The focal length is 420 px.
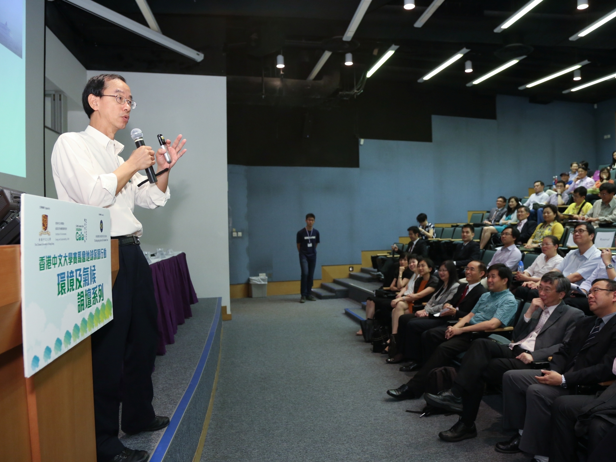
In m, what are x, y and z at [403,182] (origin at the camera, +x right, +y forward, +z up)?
(2.05, 9.06, 1.05)

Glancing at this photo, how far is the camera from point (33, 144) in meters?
3.73

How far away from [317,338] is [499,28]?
4.91m

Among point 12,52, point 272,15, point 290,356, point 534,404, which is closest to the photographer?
point 534,404

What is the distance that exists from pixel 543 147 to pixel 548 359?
9355 mm

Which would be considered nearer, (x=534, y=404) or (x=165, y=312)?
(x=534, y=404)

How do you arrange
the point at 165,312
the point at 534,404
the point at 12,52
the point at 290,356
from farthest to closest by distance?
the point at 290,356 → the point at 165,312 → the point at 12,52 → the point at 534,404

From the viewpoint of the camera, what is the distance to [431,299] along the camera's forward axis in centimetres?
404

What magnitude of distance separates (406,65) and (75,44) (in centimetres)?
573

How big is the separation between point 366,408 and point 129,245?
2119 mm

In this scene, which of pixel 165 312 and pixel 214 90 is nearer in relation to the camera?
pixel 165 312

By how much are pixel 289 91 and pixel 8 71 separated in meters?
5.13

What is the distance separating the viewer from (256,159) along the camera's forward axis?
807cm

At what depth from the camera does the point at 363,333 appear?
4.71 meters

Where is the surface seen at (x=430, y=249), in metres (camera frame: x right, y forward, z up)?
(1.99, 6.86, -0.31)

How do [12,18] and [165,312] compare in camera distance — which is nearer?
[12,18]

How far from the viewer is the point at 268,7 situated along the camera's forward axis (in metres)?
5.06

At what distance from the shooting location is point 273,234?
8.16 metres

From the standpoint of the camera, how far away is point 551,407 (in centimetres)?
211

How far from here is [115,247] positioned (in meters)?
1.39

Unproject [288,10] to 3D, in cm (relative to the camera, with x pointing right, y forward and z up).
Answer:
(-24, 512, 270)

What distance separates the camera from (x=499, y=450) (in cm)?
233

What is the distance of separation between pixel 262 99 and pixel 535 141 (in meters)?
6.99
